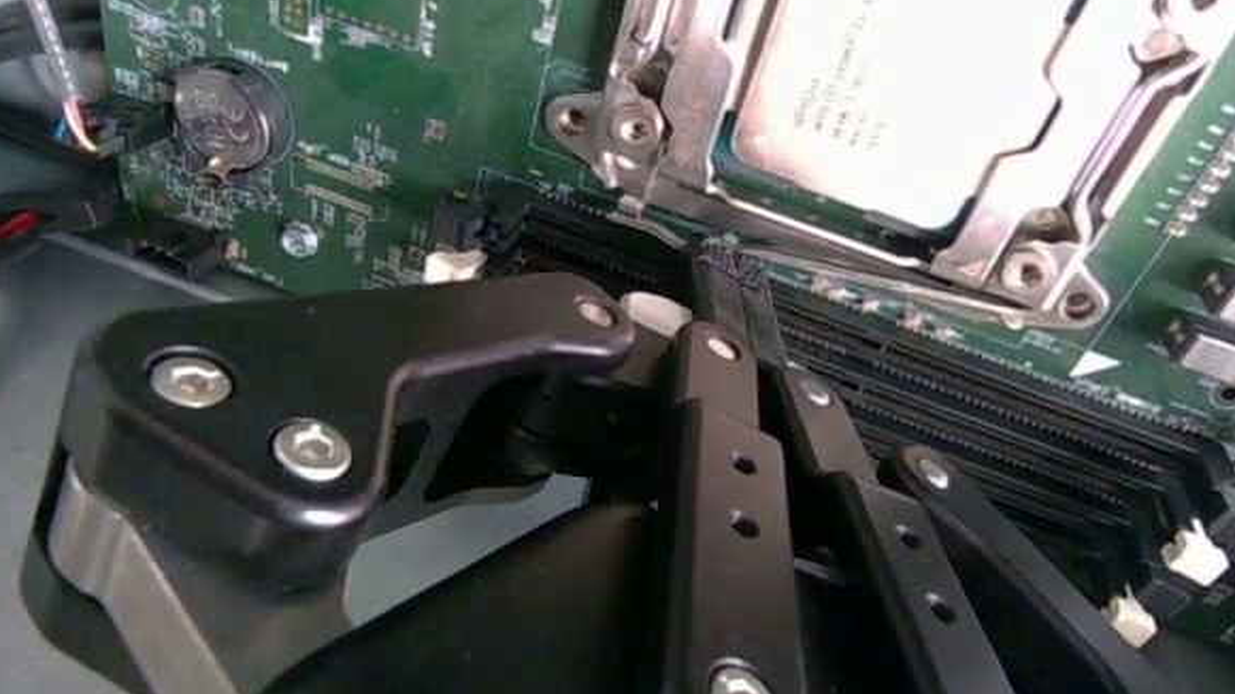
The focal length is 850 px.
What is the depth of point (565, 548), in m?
0.082
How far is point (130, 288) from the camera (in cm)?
18.2
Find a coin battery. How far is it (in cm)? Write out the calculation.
Location: (228, 118)
Opposite edges: (214, 61), (249, 171)
Apparent size = sqrt((249 - 214)**2 + (171 - 61)**2) = 115 px
Actual size ~ 2.1 cm
Distance from the camera = focal length * actual size / apparent size = 850 * 2.1 / 115 = 15.5 cm
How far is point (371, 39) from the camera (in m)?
0.151
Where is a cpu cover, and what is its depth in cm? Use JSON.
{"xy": [1042, 237], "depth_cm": 13.7}
